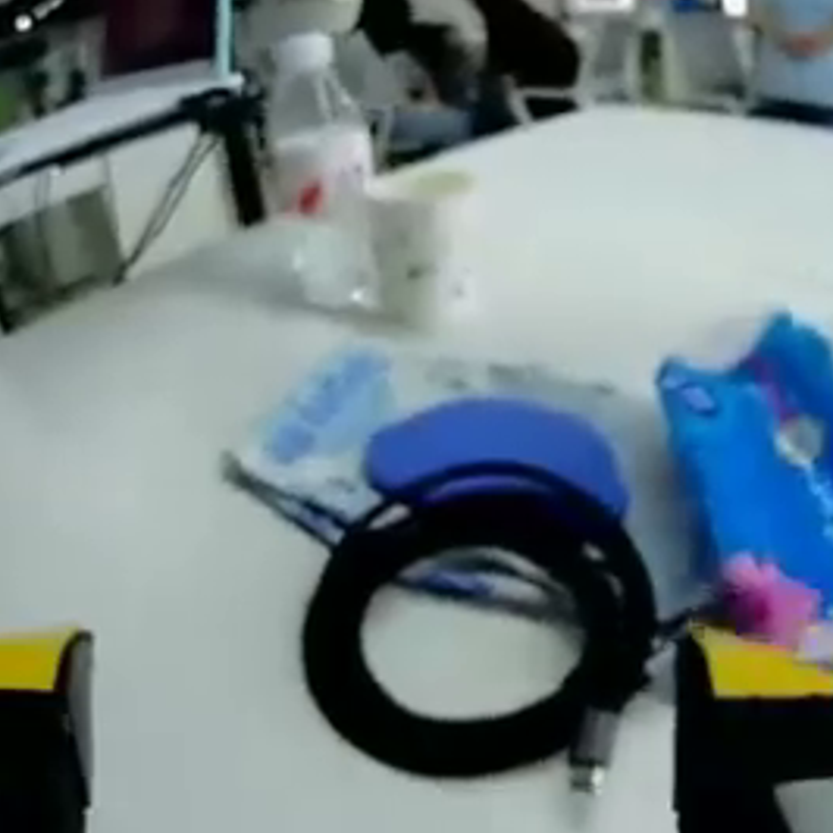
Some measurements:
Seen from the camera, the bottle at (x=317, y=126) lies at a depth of 39.4 cm.
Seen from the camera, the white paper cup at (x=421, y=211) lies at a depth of 36.1 cm.
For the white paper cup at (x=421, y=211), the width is 5.6 cm.
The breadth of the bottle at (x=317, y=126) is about 6.2 cm.
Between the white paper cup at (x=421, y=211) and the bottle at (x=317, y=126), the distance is 9.3 cm.
